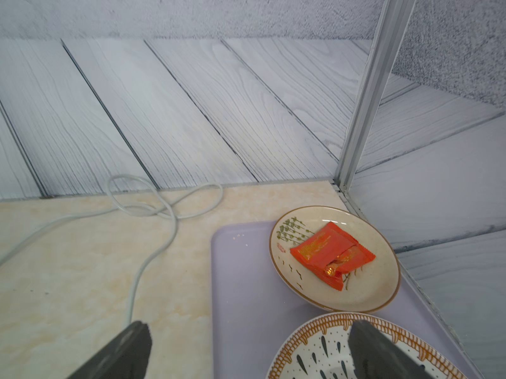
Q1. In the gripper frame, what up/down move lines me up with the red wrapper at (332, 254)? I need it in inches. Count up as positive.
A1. -4.3

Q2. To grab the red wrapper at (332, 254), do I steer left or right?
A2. right

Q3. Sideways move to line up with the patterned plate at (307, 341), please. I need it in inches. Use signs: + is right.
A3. +2.2

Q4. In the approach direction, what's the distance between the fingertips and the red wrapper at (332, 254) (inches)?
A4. 6.7

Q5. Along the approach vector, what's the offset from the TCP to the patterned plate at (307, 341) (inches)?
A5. 2.7

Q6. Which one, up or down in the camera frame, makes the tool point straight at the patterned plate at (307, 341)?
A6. down

